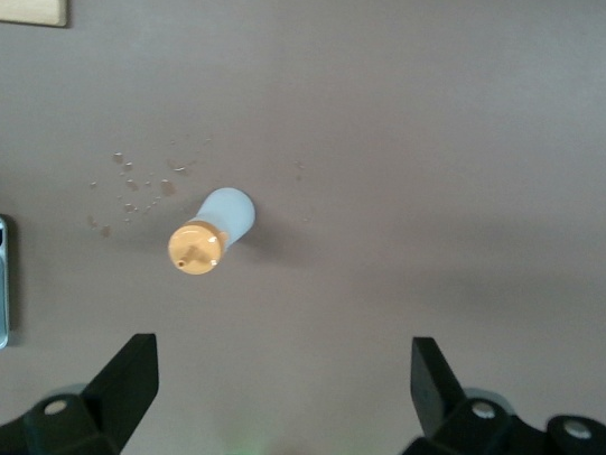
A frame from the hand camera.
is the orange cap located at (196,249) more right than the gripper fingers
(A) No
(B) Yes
A
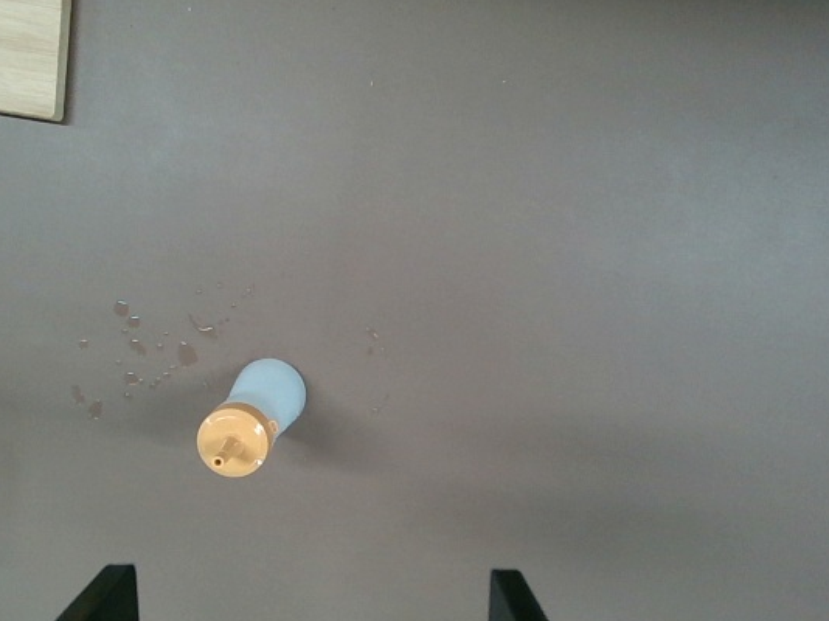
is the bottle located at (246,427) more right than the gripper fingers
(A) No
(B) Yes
A
